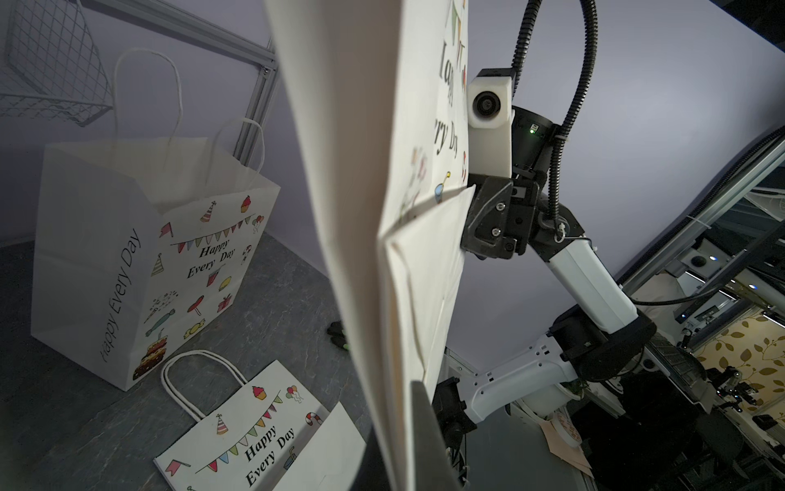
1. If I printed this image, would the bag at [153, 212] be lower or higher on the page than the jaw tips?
Higher.
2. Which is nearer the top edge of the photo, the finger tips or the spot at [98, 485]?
The finger tips.
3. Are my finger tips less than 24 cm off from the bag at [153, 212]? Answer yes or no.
No.
